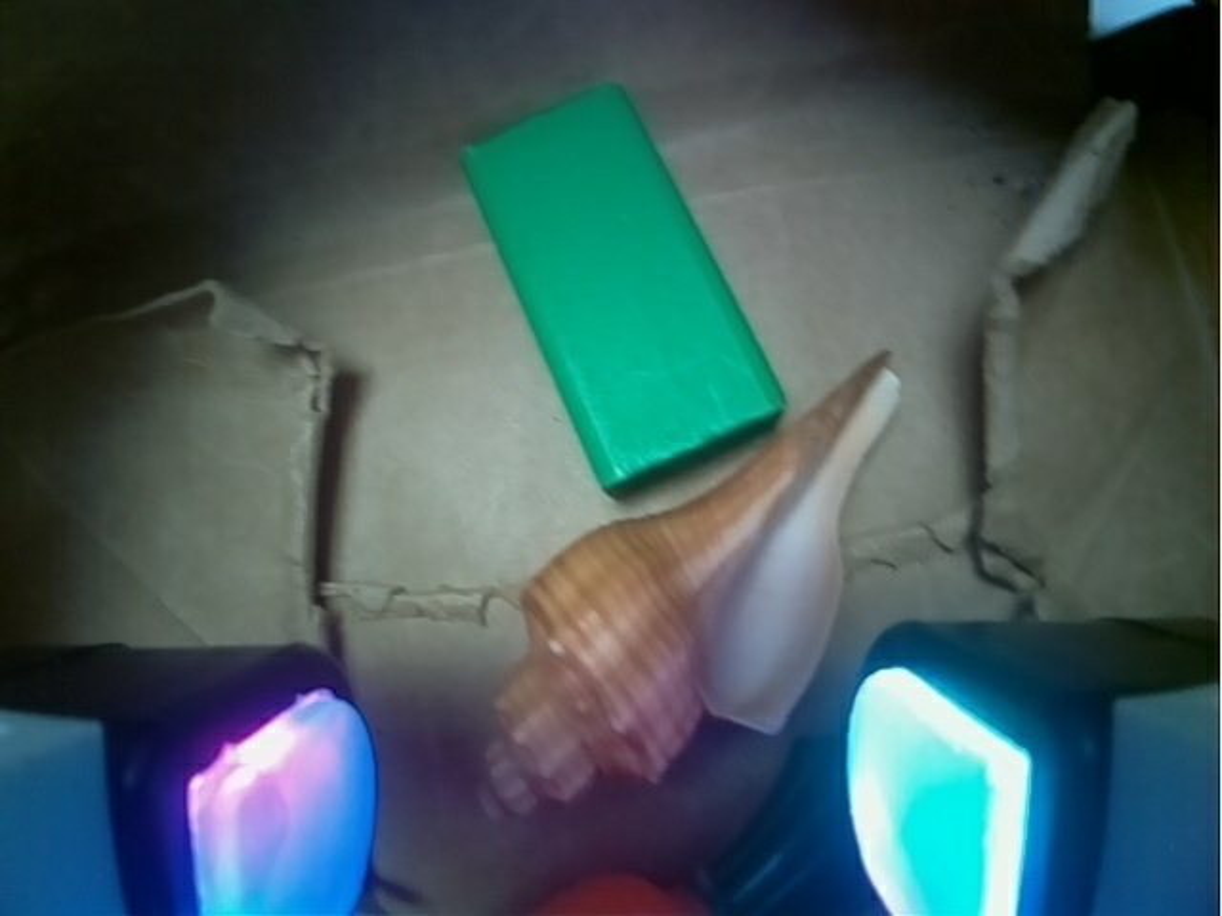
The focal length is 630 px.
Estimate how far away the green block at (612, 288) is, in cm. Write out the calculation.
Physical size ≈ 2.9 cm
Endpoints: (532, 324), (706, 246)
Apparent size = √((706 - 532)² + (324 - 246)²) = 191 px
Distance from the camera = focal length · physical size / apparent size = 630 · 2.9 / 191 = 9.6 cm
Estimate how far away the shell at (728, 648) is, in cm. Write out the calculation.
Physical size ≈ 3.1 cm
Endpoints: (647, 517), (778, 728)
Apparent size = √((778 - 647)² + (728 - 517)²) = 248 px
Distance from the camera = focal length · physical size / apparent size = 630 · 3.1 / 248 = 7.9 cm
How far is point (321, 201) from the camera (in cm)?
11.4
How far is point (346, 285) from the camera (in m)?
0.114
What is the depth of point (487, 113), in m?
0.109
